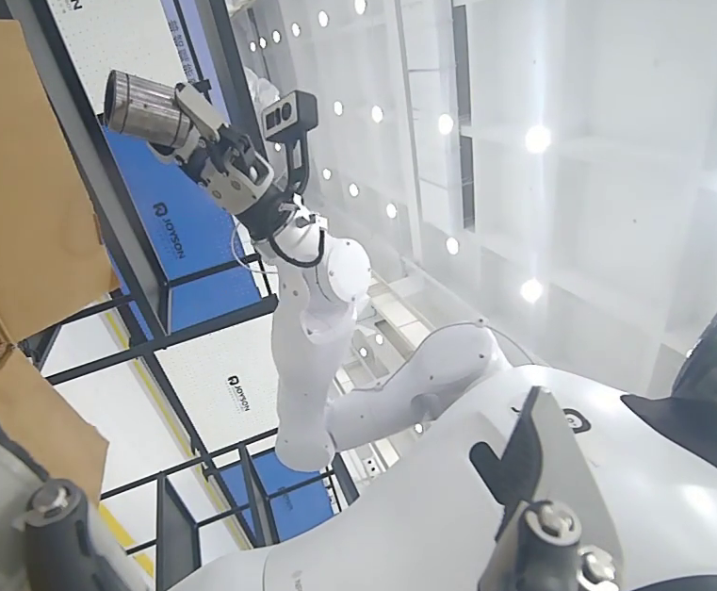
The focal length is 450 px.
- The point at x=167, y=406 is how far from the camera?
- About 10 feet.
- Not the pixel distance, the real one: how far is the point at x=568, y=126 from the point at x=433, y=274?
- They're about 8 feet apart.
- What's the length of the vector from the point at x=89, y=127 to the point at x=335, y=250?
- Straight line: 3 feet.
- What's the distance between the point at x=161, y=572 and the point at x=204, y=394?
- 7 feet or so.
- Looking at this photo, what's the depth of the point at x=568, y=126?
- It's 15 feet away.
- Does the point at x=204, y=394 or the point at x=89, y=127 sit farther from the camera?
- That would be the point at x=204, y=394.
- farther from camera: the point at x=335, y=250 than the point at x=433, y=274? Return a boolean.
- False
